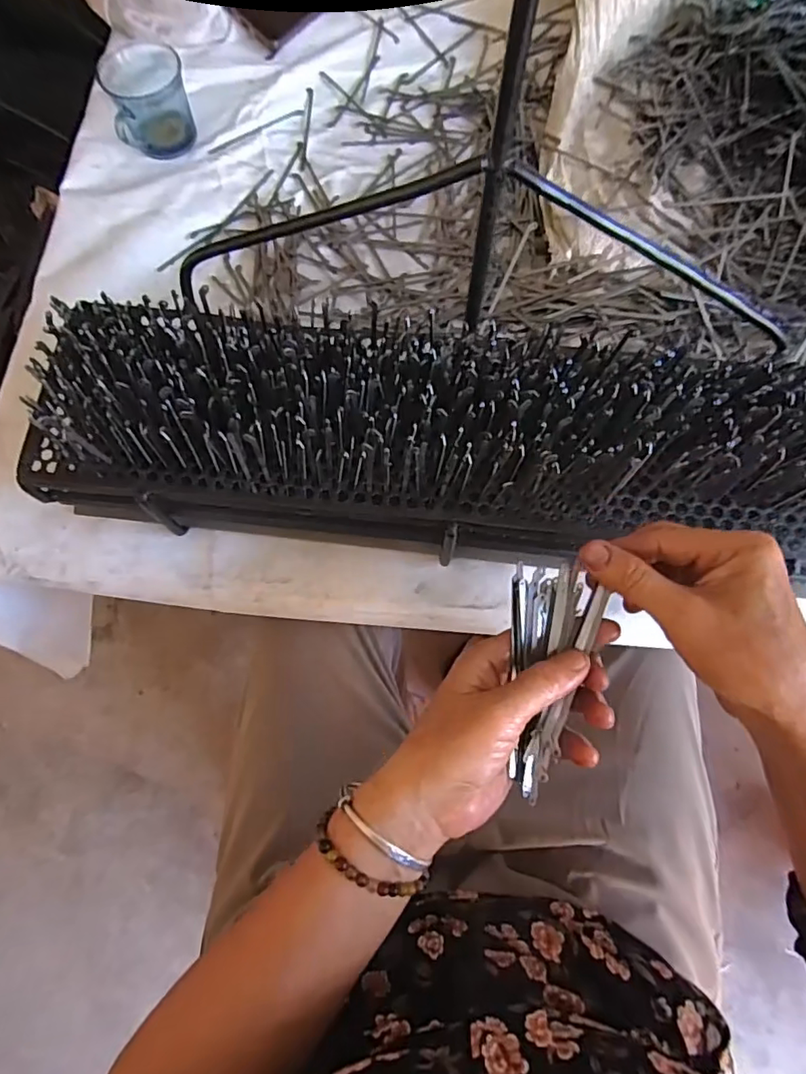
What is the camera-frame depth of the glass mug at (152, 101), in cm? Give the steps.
Edge pixels: (132, 42), (159, 160)
Real size across the line of sight: about 12.0 cm
Size in pixels = sqrt((159 - 132)^2 + (160 - 42)^2) = 121 px
Focal length: about 540 px
Distance = focal length * real size / size in pixels = 540 * 12.0 / 121 = 53.6 cm
